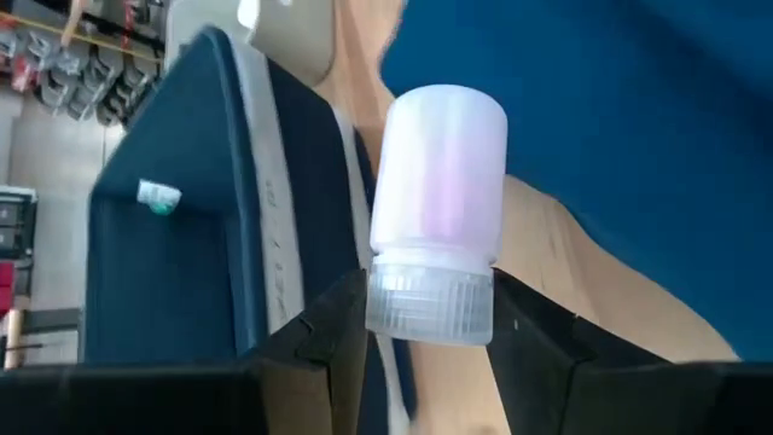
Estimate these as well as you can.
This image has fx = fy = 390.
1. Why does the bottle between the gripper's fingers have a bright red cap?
Its cap is whitish and translucent, not red.
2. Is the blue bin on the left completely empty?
No, there is a small white and green item inside it.
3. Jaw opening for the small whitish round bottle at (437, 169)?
Approx. 3.2 cm.
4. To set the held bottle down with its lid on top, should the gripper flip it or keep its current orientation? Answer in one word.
Flip
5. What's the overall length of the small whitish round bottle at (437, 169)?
Approx. 6.1 cm.
